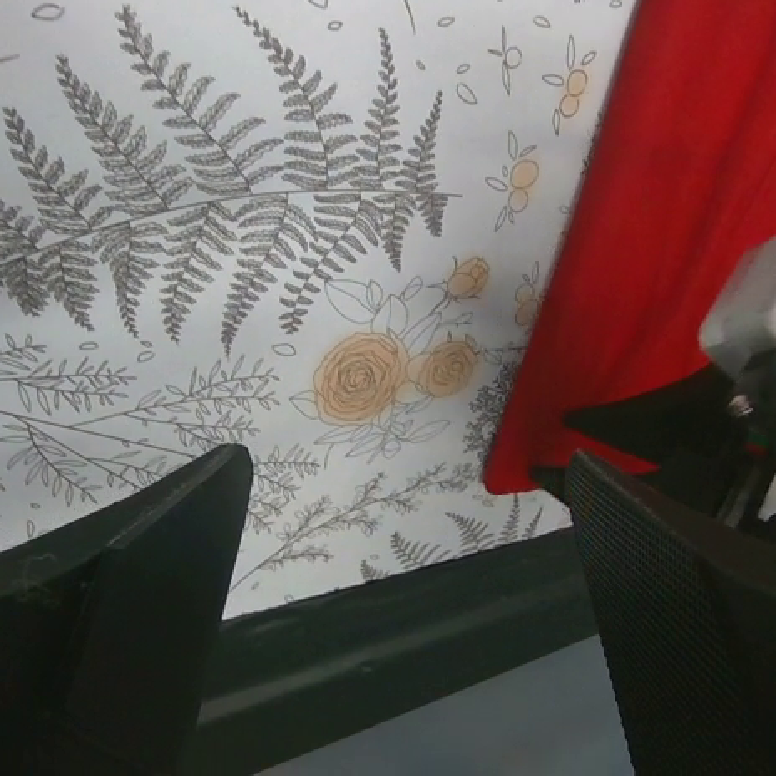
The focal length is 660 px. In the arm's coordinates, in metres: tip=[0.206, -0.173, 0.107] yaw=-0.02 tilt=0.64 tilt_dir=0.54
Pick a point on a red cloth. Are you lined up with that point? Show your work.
Red cloth: at (761, 97)
Spot straight below the gripper: (256, 309)
Gap right in the picture ≈ 0.229 m
Gap up in the picture ≈ 0.051 m
Picture right, in the arm's axes = (cos(yaw), sin(yaw)) = (cos(-0.02), sin(-0.02)) = (1.000, -0.020)
Picture up, in the arm's axes = (-sin(yaw), cos(yaw)) = (0.020, 1.000)
Move = gap right × picture right + gap up × picture up = 0.229 × (1.000, -0.020) + 0.051 × (0.020, 1.000) = (0.230, 0.046) m
Target = tip + move = (0.206, -0.173) + (0.230, 0.046) = (0.436, -0.127) m
Distance to move = √(0.230² + 0.046²) = 0.235 m
Lined up (within 0.02 m)? 0.235 ≥ 0.02, so no
